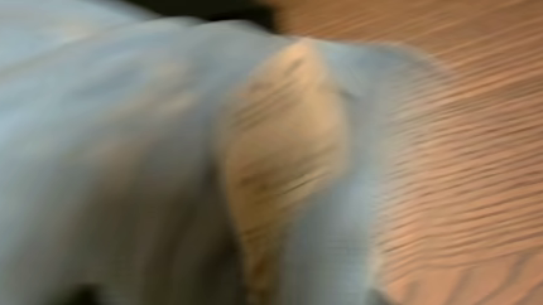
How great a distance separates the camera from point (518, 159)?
0.240 m

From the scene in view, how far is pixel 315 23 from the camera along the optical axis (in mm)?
253

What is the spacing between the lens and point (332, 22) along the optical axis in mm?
252

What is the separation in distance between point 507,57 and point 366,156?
9.5cm

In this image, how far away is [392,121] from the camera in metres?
0.246

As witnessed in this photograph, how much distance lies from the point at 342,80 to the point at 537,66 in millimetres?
105

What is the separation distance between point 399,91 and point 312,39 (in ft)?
0.195

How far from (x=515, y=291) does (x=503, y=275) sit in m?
0.011

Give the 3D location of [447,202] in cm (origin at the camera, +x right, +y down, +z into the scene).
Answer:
(9.8, 2.8, 24.1)

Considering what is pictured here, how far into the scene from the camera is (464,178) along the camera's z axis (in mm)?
241

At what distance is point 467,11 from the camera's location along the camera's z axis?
0.247 m

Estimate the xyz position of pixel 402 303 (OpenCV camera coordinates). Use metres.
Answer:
(0.073, 0.086, 0.239)

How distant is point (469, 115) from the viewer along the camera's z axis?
0.799ft

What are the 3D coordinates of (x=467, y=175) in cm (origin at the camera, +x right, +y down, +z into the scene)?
(10.9, 1.3, 24.1)

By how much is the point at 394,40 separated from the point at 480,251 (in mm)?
128

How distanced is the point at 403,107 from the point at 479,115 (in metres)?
0.041

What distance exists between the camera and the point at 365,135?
246 mm

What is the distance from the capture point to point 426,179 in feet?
0.796
